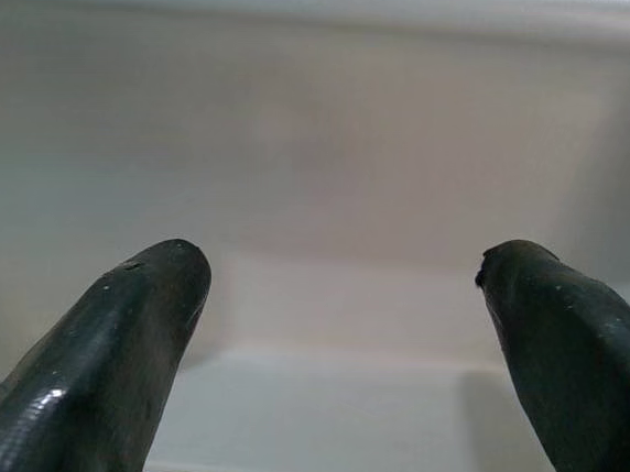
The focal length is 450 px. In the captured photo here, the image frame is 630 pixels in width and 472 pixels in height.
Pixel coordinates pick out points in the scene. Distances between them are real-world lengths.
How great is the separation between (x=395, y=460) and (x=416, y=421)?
0.073 ft

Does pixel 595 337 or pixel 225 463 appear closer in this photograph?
pixel 595 337

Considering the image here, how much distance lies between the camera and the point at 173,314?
0.080 meters

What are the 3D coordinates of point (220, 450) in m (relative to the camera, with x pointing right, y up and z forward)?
(-0.045, -0.103, 0.210)

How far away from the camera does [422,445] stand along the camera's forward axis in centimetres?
21.7

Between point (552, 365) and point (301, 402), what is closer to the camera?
point (552, 365)

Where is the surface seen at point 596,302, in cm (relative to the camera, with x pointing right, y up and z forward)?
(4.3, -1.0, 6.7)

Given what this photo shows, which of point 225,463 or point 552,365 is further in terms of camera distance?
point 225,463

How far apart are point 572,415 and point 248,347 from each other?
0.184 meters

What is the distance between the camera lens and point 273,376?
0.237 meters

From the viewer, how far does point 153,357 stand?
7.1 cm

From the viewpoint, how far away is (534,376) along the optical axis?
77 mm

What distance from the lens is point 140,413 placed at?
0.067 metres

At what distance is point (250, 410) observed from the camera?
0.739 ft

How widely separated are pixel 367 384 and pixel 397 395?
0.054 feet

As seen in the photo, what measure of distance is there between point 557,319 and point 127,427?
67mm

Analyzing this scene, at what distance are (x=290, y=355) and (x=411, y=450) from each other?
76 mm

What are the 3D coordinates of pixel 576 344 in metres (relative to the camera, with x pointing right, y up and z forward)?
(0.039, -0.016, 0.066)

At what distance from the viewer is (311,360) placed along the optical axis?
0.775 ft

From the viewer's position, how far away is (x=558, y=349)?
7.0cm

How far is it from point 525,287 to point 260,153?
0.096 meters
